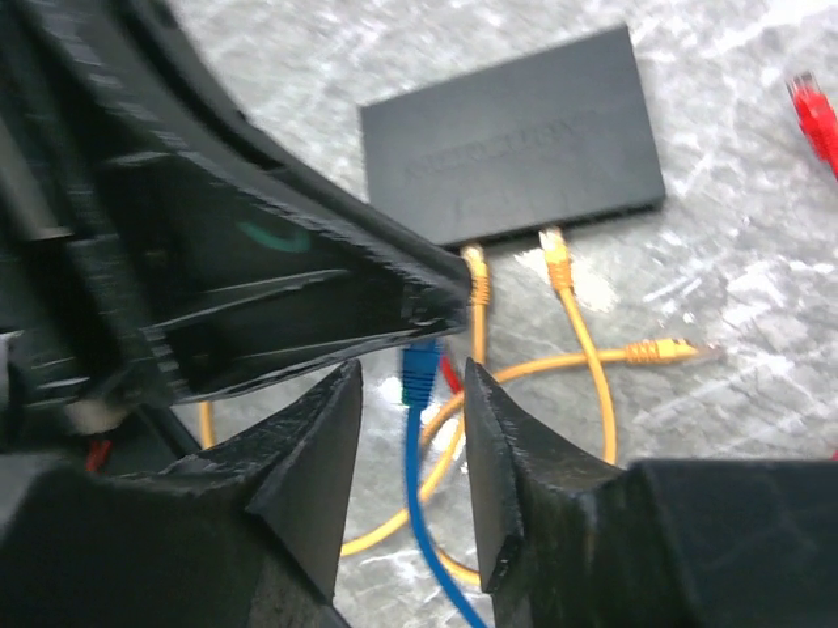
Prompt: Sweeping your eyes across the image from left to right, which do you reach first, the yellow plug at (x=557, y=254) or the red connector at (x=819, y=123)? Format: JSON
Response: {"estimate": "the yellow plug"}

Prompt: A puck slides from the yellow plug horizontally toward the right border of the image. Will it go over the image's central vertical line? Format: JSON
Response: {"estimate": "no"}

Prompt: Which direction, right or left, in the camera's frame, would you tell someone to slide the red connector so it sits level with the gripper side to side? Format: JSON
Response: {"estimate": "left"}

